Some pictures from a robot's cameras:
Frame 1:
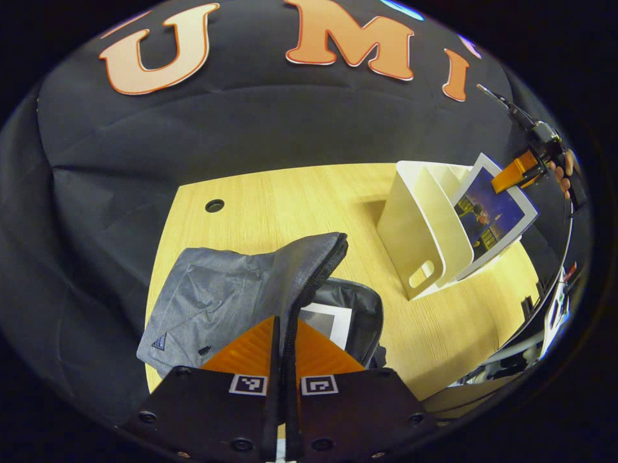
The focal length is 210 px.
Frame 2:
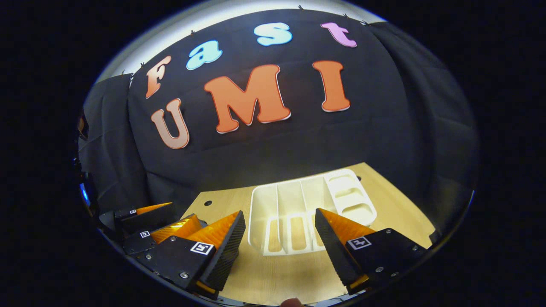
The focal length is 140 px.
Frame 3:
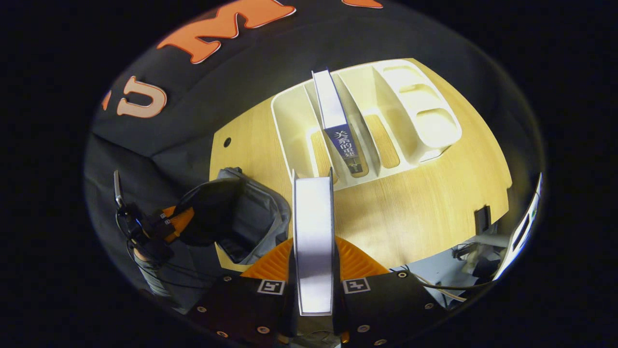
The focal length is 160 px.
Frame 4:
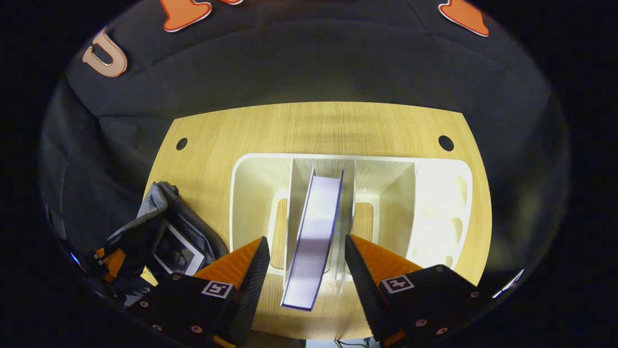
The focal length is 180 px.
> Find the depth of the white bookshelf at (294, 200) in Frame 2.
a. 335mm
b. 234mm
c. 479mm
c.
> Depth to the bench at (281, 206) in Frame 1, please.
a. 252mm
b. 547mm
b.
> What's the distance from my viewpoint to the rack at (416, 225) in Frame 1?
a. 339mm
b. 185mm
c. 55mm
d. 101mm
a.
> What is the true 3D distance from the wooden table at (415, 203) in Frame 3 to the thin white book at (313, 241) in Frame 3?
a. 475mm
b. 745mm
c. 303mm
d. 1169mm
c.
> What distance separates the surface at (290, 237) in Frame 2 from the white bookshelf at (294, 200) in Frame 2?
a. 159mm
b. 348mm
a.
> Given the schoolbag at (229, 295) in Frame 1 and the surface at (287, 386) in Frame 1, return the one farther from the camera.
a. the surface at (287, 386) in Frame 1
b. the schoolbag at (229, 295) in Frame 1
b.
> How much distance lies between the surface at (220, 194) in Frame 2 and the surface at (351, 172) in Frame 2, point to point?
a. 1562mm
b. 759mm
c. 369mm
b.
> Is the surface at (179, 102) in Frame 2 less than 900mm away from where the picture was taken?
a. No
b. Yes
b.
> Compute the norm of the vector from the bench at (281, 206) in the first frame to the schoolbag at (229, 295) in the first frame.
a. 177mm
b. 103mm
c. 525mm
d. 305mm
d.
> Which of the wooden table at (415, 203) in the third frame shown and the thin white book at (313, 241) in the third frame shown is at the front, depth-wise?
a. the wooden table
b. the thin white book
b.
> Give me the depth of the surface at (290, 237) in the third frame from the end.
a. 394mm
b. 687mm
a.
